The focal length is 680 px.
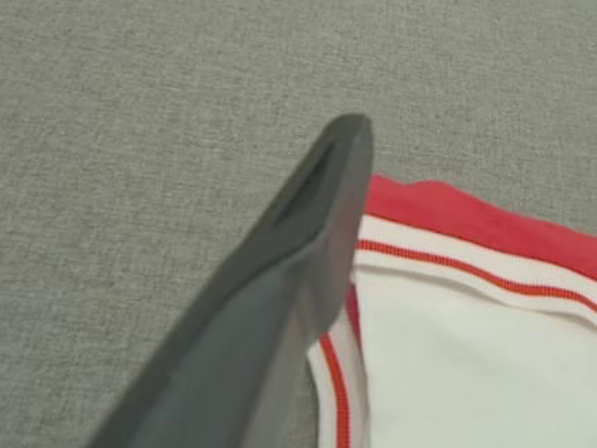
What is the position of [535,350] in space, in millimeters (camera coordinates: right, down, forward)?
(69, 38, 194)

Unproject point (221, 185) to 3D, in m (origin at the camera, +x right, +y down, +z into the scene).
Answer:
(-0.023, -0.013, 0.230)

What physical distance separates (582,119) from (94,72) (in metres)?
0.19

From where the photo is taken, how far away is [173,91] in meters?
0.25

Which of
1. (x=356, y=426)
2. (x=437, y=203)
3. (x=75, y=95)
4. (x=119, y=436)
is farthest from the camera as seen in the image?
(x=75, y=95)

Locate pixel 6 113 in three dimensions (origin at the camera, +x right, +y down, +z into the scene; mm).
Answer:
(-91, -37, 240)

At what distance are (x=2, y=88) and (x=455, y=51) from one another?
6.65 inches

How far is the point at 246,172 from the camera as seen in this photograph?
0.23 m

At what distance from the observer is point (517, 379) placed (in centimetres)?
19.0

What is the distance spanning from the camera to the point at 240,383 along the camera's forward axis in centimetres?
7.3

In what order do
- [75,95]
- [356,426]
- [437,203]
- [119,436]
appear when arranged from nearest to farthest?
[119,436]
[356,426]
[437,203]
[75,95]

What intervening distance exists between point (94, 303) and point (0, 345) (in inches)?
0.89

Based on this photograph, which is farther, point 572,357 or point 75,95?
point 75,95

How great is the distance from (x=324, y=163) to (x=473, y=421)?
0.389 feet

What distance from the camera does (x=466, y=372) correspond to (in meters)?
0.19

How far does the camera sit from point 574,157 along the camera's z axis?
0.25 meters

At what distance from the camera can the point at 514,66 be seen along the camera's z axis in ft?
0.93

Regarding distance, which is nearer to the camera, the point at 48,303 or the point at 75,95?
the point at 48,303

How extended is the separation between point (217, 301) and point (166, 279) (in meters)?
0.14

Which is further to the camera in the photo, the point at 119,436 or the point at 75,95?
the point at 75,95

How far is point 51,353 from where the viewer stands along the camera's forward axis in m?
0.20

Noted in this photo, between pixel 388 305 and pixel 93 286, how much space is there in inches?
3.19

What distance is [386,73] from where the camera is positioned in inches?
10.56
